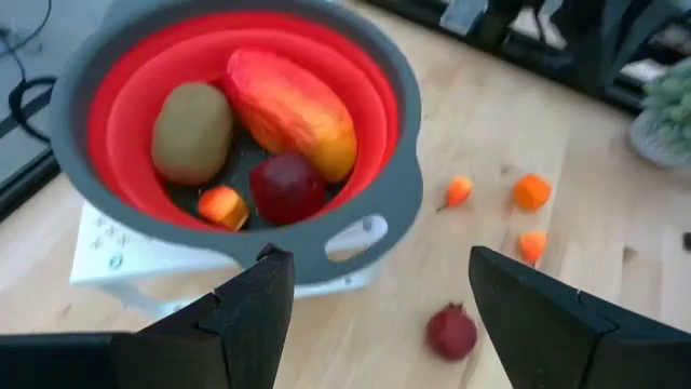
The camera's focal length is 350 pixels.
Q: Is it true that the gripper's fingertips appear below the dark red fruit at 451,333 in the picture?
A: No.
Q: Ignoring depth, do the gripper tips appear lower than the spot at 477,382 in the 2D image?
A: No.
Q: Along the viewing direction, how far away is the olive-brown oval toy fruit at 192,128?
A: The camera is 22.0 cm from the olive-brown oval toy fruit at 192,128.
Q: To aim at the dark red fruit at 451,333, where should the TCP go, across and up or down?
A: 8.5 cm right and 17.1 cm down, then it's aligned.
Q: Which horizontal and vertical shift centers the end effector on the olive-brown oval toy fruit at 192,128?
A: 10.9 cm left and 2.2 cm up in the tool frame.
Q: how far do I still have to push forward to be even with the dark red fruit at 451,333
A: The dark red fruit at 451,333 is 16.2 cm ahead.
